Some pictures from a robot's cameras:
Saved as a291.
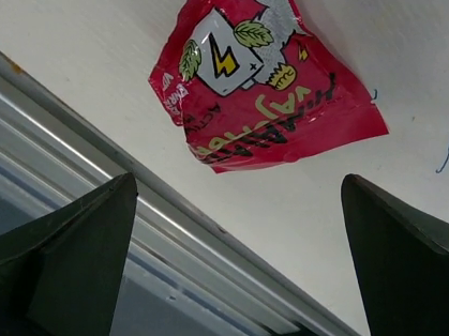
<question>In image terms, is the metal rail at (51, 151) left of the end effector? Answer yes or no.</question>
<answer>yes</answer>
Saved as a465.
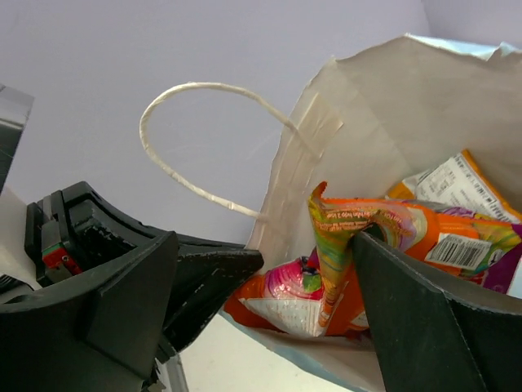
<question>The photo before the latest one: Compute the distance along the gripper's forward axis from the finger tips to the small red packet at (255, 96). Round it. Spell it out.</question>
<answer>three centimetres</answer>
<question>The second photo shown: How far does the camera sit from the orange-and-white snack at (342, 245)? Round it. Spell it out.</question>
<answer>fifteen centimetres</answer>
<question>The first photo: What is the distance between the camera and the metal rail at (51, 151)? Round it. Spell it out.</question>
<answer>twenty-four centimetres</answer>
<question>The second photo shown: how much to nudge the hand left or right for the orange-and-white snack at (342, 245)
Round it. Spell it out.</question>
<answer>four centimetres right</answer>
